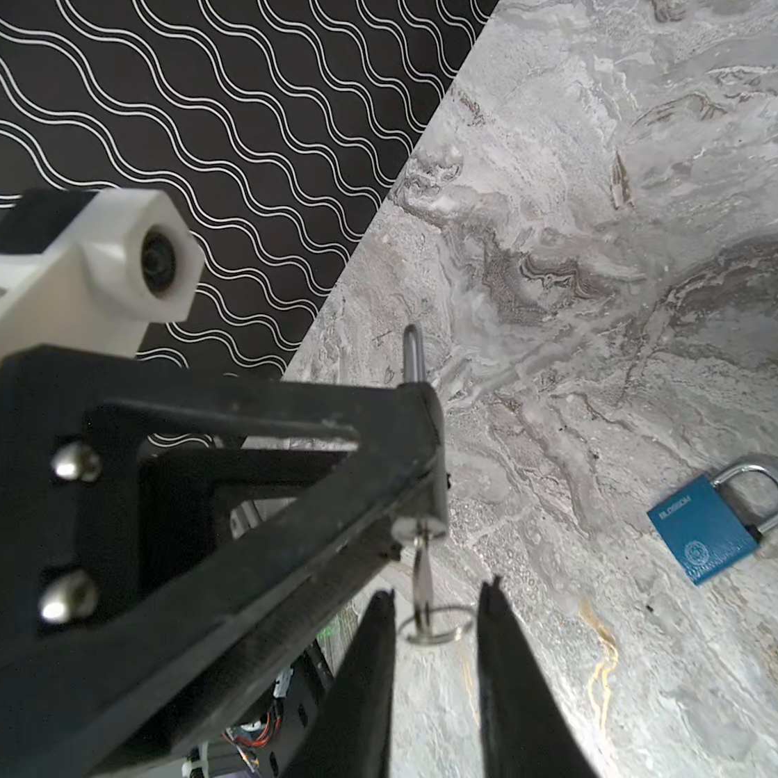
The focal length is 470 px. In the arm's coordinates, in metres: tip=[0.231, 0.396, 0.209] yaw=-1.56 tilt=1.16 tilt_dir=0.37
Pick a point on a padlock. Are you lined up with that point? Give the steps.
Padlock: at (707, 539)
Spot straight below the gripper: (687, 639)
Gap right in the picture ≈ 0.023 m
Gap up in the picture ≈ 0.038 m
Picture right, in the arm's axes = (cos(yaw), sin(yaw)) = (cos(-1.56), sin(-1.56)) = (0.011, -1.000)
Picture up, in the arm's axes = (-sin(yaw), cos(yaw)) = (1.000, 0.011)
Move = gap right × picture right + gap up × picture up = 0.023 × (0.011, -1.000) + 0.038 × (1.000, 0.011) = (0.038, -0.023) m
Goal = tip + move = (0.231, 0.396) + (0.038, -0.023) = (0.269, 0.373) m
Distance to move = √(0.038² + (-0.023)²) = 0.044 m
Lined up (within 0.02 m)? 0.044 ≥ 0.02, so no
